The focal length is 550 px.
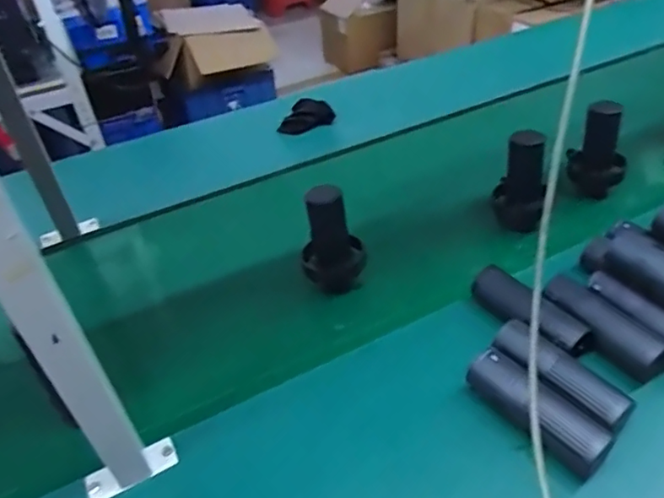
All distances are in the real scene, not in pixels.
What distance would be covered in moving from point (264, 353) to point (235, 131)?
0.776 metres

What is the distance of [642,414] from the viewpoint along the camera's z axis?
65.6cm

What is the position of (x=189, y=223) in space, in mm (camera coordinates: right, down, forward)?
(-279, -51, 1081)

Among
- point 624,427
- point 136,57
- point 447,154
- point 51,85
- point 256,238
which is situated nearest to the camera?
point 624,427

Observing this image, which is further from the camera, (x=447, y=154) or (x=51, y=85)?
(x=51, y=85)

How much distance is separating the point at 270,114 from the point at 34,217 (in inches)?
24.84

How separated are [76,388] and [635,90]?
1616 millimetres

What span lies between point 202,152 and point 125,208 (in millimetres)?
269

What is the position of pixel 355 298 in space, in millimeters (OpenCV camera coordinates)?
(39, 81, 917)

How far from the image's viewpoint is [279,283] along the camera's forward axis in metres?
0.894

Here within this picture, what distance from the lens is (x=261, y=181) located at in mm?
1134

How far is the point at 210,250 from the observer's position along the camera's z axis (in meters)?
1.106

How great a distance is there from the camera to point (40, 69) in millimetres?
1598

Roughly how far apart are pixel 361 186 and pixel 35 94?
960 mm

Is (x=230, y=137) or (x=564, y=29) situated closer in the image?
(x=230, y=137)

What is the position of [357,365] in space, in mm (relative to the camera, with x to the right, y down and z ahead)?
(33, 151, 721)

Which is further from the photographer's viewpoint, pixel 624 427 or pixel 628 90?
pixel 628 90

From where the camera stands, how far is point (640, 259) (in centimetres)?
70.5

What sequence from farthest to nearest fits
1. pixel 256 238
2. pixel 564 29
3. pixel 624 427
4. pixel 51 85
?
pixel 564 29, pixel 51 85, pixel 256 238, pixel 624 427

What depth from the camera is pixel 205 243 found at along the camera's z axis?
1096 mm

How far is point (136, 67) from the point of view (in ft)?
7.481

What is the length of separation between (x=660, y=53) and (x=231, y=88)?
6.008 feet

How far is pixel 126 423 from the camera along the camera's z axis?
2.007 feet
